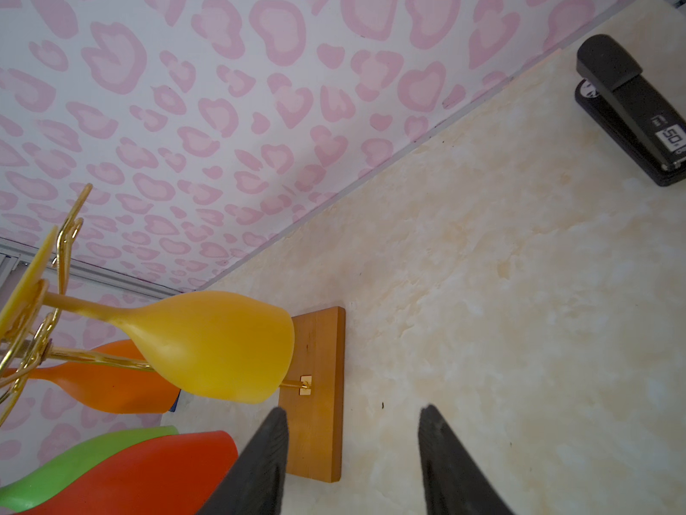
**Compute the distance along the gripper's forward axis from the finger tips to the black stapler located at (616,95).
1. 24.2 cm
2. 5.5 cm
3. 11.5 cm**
1. 24.2 cm

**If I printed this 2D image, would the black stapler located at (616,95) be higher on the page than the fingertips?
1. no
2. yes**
2. yes

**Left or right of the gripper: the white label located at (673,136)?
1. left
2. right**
2. right

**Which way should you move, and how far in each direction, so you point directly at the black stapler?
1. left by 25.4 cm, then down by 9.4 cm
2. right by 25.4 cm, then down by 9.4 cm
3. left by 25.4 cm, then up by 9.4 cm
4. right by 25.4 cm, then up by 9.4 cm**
4. right by 25.4 cm, then up by 9.4 cm

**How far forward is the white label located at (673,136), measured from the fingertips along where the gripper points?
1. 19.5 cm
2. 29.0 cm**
1. 19.5 cm

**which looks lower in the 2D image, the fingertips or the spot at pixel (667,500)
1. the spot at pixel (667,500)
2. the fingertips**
1. the spot at pixel (667,500)

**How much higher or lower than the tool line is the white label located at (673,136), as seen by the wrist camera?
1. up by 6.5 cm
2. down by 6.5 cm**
1. up by 6.5 cm

